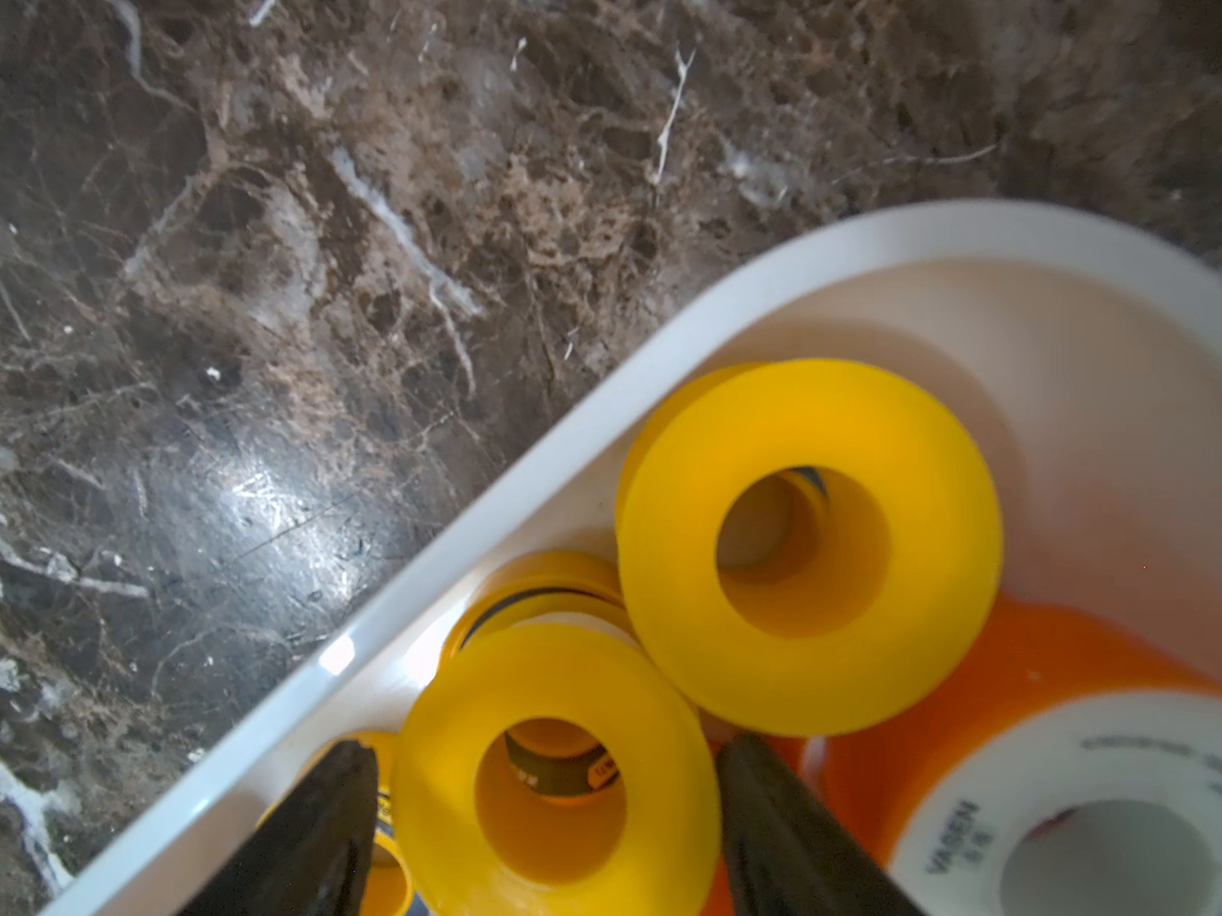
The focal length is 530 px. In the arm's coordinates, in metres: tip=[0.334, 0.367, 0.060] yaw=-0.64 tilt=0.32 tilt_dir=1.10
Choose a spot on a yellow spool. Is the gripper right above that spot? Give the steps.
Yellow spool: pixel (671, 794)
Spot straight below the gripper: (558, 640)
Offset right in the image ~ 0.021 m
Offset up in the image ~ -0.002 m
Image right, in the arm's axes = (cos(yaw), sin(yaw)) = (cos(-0.64), sin(-0.64)) = (0.802, -0.597)
Image up, in the arm's axes = (-sin(yaw), cos(yaw)) = (0.597, 0.802)
Move = offset right * image right + offset up * image up = 0.021 * (0.802, -0.597) + (-0.002) * (0.597, 0.802) = (0.016, -0.014) m
Target = tip + move = (0.334, 0.367) + (0.016, -0.014) = (0.350, 0.353) m
Distance to move = sqrt(0.016**2 + (-0.014)**2) = 0.021 m
Lined up (within 0.02 m)? 0.021 >= 0.02, so no
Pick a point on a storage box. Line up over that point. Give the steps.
Storage box: pixel (529, 472)
Spot straight below the gripper: (558, 640)
Offset right in the image ~ -0.002 m
Offset up in the image ~ 0.053 m
Image right, in the arm's axes = (cos(yaw), sin(yaw)) = (cos(-0.64), sin(-0.64)) = (0.802, -0.597)
Image up, in the arm's axes = (-sin(yaw), cos(yaw)) = (0.597, 0.802)
Move = offset right * image right + offset up * image up = -0.002 * (0.802, -0.597) + 0.053 * (0.597, 0.802) = (0.030, 0.044) m
Target = tip + move = (0.334, 0.367) + (0.030, 0.044) = (0.364, 0.411) m
Distance to move = sqrt(0.030**2 + 0.044**2) = 0.053 m
Lined up before moving (within 0.02 m)? 0.053 >= 0.02, so no
